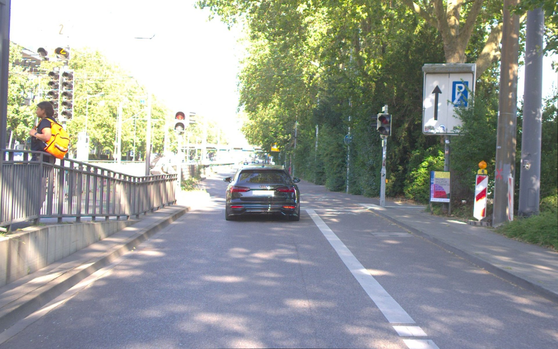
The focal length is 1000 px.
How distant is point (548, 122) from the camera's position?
2481cm

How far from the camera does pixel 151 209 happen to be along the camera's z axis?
24.0 meters

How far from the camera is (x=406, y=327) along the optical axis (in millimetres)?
9681

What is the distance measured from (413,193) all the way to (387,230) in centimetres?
1574

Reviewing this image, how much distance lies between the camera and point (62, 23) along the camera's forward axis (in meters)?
27.9

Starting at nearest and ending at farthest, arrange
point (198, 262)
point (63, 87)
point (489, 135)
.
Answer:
1. point (198, 262)
2. point (489, 135)
3. point (63, 87)

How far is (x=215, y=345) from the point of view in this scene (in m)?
8.71

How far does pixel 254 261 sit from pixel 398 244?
4615mm

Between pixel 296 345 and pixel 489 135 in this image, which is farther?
pixel 489 135

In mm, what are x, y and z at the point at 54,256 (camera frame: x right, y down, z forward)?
(-2881, 1099, 12896)

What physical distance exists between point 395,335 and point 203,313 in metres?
2.25

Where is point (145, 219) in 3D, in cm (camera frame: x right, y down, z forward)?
(-319, 117, 2405)

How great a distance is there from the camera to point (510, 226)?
24.4m

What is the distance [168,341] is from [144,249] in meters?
9.15

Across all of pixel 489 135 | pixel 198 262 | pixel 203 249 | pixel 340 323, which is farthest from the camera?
pixel 489 135

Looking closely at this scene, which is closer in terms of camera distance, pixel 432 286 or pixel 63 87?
pixel 432 286

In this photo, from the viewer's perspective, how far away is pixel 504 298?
11.9m

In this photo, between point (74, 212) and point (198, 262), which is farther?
point (198, 262)

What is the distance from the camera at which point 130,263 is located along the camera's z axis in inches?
618

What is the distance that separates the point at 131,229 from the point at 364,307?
9.52m

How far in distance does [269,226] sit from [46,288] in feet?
43.9

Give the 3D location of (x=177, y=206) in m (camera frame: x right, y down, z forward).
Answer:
(-3.00, 1.07, 29.92)

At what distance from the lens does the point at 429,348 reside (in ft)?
28.2
